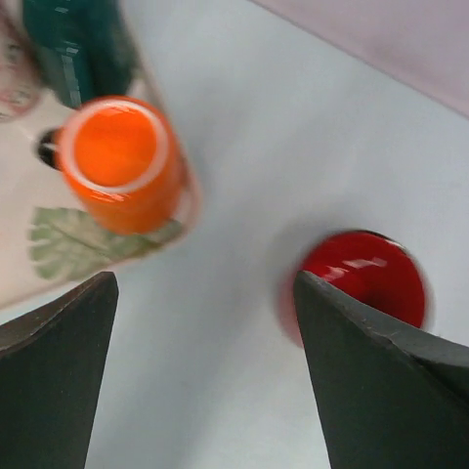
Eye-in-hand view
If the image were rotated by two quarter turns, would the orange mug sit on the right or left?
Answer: right
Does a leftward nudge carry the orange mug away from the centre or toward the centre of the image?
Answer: away from the centre
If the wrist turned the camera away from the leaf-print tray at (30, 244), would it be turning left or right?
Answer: right
